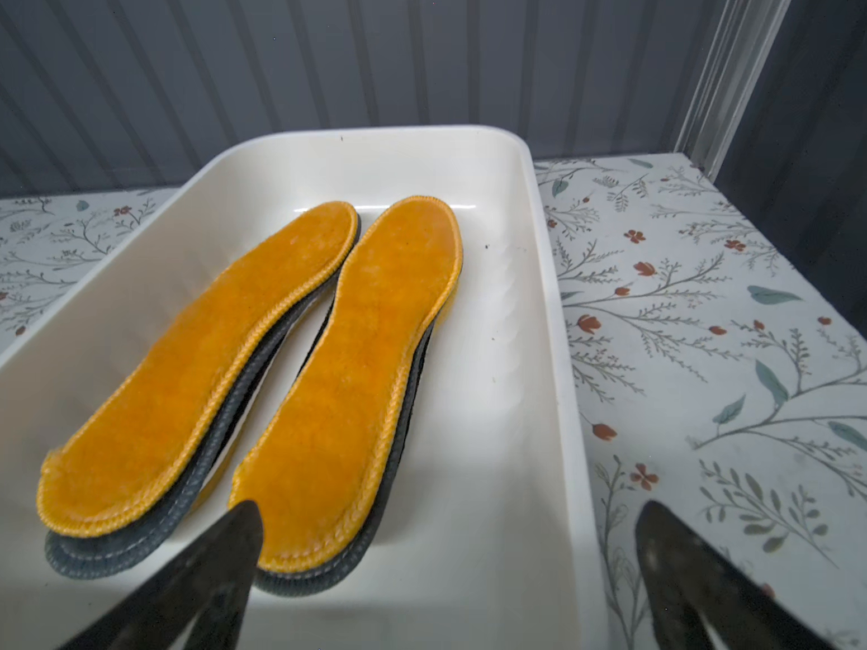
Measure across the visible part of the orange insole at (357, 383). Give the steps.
Real size ≈ 22.4 cm
Opposite edges: (262, 568), (449, 209)
Size in pixels = √((449 − 262)² + (568 − 209)²) = 405 px
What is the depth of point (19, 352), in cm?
16.9
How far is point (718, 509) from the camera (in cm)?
17.6
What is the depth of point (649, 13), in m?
0.355
